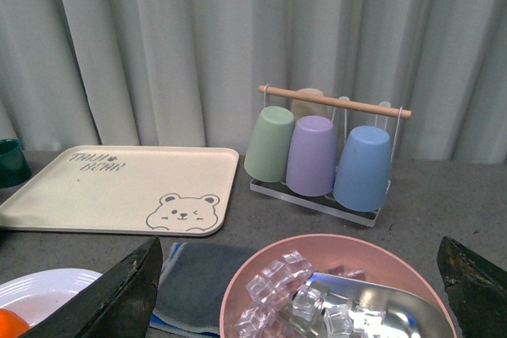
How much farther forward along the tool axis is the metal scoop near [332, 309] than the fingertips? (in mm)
130 millimeters
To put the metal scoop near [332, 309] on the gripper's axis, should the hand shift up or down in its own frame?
down
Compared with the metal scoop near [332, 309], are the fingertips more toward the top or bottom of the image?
top
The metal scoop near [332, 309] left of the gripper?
nope
